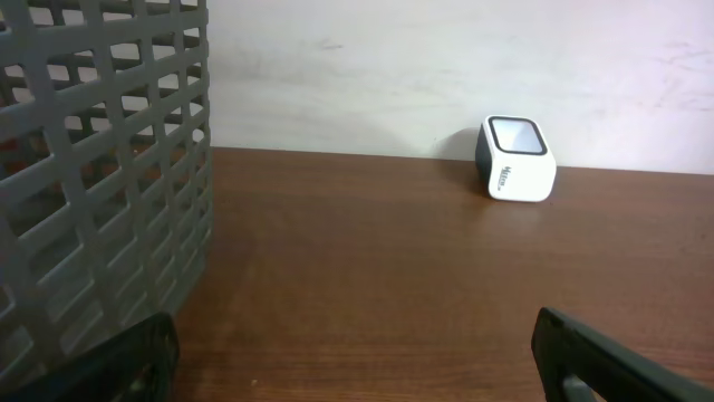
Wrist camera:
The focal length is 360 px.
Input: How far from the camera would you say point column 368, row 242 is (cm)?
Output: 41.7cm
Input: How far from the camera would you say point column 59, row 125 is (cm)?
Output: 14.2cm
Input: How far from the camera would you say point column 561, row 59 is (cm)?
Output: 56.2cm
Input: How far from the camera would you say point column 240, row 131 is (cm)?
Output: 62.2cm
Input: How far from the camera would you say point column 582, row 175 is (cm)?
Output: 61.6cm
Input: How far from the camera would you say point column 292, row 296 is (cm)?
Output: 33.8cm
